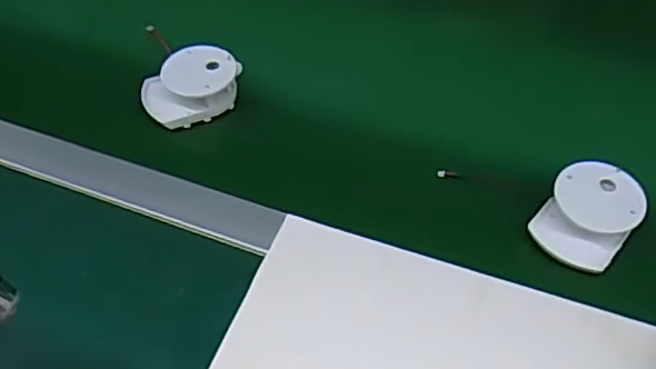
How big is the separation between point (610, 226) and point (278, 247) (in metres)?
0.239

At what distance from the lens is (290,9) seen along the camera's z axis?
1.100 meters

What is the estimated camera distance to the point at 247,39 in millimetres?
1115

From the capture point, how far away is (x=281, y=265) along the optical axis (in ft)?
1.594

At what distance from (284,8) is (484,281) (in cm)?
73.4

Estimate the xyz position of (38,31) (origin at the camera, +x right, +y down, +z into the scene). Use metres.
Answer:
(-0.472, -0.249, 1.107)

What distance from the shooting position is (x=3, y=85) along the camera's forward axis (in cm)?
114.2

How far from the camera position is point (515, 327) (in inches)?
18.82

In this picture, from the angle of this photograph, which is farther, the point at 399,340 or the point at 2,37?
the point at 2,37

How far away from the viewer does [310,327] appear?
479 millimetres

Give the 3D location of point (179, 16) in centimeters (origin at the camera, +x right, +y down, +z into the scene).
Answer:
(-23.5, -26.7, 107.3)

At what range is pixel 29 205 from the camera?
540mm

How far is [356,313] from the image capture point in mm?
486

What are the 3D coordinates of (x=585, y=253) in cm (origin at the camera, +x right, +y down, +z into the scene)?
(18.5, 5.0, 48.4)

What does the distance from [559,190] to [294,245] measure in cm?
19.9

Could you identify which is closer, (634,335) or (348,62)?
(634,335)

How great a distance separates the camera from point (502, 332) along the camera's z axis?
0.479 m

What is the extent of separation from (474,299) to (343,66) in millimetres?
720

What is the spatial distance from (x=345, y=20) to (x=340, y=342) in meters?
0.736

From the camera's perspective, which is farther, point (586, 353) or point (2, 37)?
point (2, 37)

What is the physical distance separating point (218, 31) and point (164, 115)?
0.554 meters
